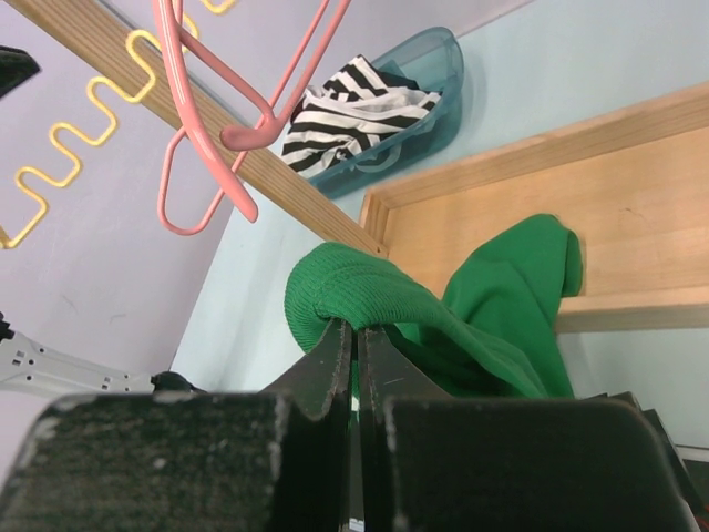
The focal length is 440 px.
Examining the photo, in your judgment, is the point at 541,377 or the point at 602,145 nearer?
the point at 541,377

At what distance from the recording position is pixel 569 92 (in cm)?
58.9

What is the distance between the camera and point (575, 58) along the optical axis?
0.610 meters

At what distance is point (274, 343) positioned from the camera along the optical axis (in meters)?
0.741

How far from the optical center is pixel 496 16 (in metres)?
0.790

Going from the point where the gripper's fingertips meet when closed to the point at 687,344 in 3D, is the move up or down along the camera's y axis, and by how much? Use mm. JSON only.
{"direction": "down", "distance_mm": 50}

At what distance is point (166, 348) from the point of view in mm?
982

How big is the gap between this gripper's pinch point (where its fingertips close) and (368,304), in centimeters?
1.9

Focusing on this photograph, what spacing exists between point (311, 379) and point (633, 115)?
0.511 metres

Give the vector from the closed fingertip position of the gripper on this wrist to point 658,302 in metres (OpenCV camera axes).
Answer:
(0.252, 0.011, 0.209)

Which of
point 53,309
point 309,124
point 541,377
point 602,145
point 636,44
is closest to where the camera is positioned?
point 541,377

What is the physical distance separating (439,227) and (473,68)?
327mm

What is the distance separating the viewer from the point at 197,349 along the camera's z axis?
0.888 m

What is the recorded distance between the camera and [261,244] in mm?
917

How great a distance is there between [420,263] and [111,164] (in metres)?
0.747

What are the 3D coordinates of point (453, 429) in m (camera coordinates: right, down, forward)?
(0.007, 0.012, 0.033)

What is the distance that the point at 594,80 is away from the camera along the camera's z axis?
0.571 m

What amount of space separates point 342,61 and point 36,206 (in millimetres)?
697

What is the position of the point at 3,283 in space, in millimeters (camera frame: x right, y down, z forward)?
(-646, 26, 778)

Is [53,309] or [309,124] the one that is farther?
[53,309]

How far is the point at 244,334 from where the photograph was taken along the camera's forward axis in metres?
0.809

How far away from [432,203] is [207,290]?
22.63 inches

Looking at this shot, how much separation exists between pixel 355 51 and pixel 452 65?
0.355 metres

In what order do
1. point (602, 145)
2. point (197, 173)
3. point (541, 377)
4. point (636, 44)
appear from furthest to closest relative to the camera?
point (197, 173) > point (636, 44) > point (602, 145) > point (541, 377)

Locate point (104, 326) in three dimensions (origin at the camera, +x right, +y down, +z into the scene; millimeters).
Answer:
(-531, 120, 896)

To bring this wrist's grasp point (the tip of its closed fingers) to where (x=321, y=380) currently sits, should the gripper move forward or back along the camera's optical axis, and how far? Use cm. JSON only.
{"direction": "back", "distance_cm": 6.2}
